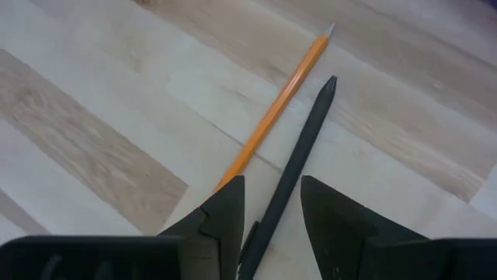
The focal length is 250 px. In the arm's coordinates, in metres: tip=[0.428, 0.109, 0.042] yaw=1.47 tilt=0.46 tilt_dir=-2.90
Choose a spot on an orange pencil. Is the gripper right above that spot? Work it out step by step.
Orange pencil: at (320, 43)
Where the gripper would land: (280, 176)
Gap right in the image ≈ 0.026 m
Gap up in the image ≈ 0.085 m
Image right, in the arm's axes = (cos(yaw), sin(yaw)) = (cos(1.47), sin(1.47)) = (0.101, 0.995)
Image up, in the arm's axes = (-sin(yaw), cos(yaw)) = (-0.995, 0.101)
Move = gap right * image right + gap up * image up = 0.026 * (0.101, 0.995) + 0.085 * (-0.995, 0.101) = (-0.082, 0.034) m
Goal = tip + move = (0.428, 0.109) + (-0.082, 0.034) = (0.346, 0.143) m
Length of the move = sqrt((-0.082)^2 + 0.034^2) = 0.089 m
Lined up (within 0.02 m)? 0.089 >= 0.02, so no
